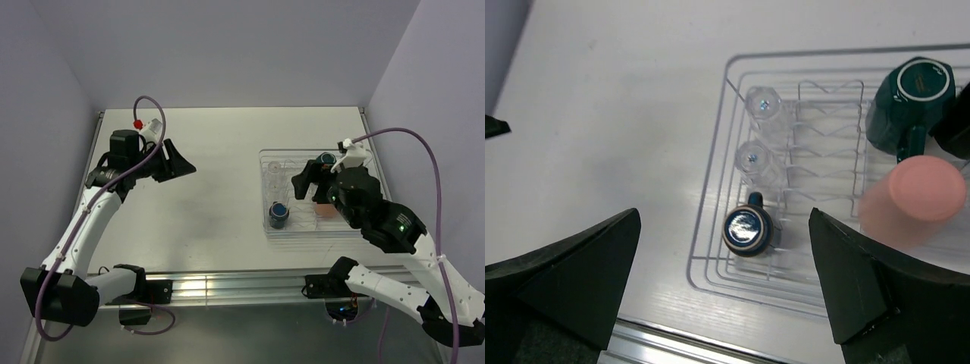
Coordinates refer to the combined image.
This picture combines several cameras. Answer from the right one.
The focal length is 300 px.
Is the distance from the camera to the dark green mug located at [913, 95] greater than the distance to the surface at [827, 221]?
yes
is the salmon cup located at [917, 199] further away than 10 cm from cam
yes
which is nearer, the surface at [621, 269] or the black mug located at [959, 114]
The surface at [621, 269], I think.
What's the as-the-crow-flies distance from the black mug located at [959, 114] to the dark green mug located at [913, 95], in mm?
Roughly 62 mm in a straight line.
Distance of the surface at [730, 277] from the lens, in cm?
Somewhere near 44.1 cm.
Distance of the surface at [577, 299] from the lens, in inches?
Approximately 3.7 in.
